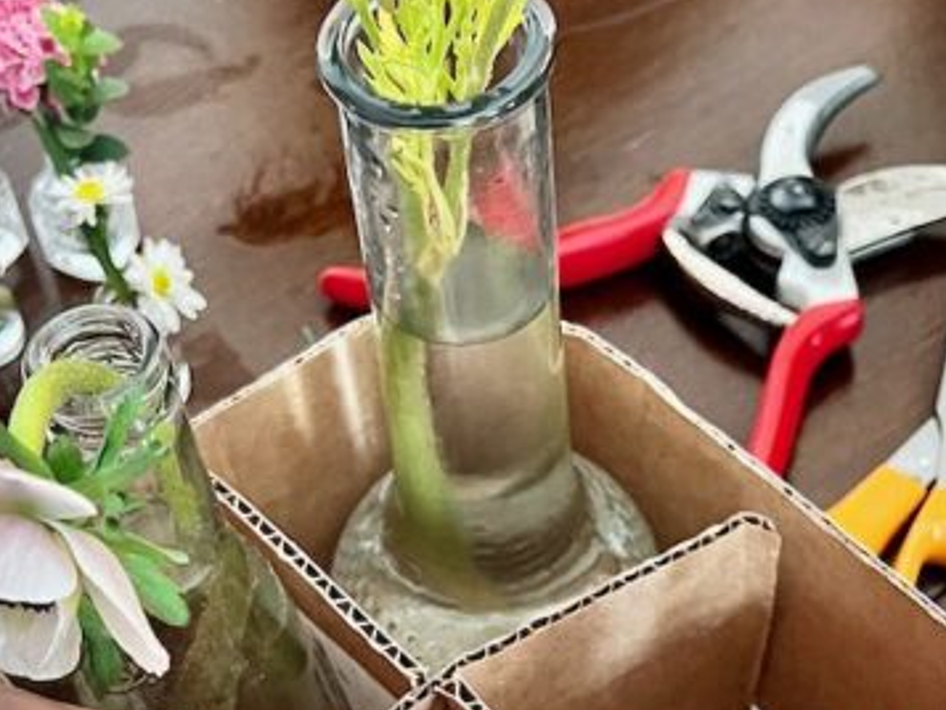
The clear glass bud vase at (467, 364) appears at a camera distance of 762 millimeters.
